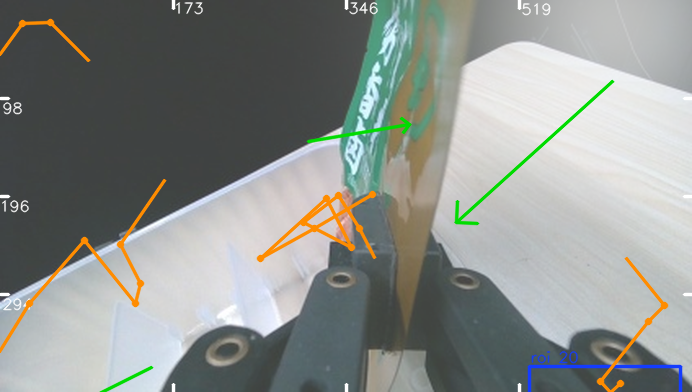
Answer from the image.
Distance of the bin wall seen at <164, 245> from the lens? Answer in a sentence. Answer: The picture puts the bin wall seen at <164, 245> at a depth of 21.4 centimeters.
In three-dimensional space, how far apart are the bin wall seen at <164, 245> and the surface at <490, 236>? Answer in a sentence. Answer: The straight-line distance between the bin wall seen at <164, 245> and the surface at <490, 236> is 21.3 centimeters.
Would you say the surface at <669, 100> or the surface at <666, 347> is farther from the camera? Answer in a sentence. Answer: In this photo, of the surface at <669, 100> and the surface at <666, 347>, the more distant one is the surface at <669, 100>.
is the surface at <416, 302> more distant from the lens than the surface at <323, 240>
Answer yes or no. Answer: no
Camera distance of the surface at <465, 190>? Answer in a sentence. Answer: The depth of the surface at <465, 190> is 28.1 centimeters.
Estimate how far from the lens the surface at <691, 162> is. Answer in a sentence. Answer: From the viewpoint of this photo, the surface at <691, 162> is 24.2 centimeters away.
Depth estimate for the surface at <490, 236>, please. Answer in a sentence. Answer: The surface at <490, 236> sits 24.6 centimeters from the camera.
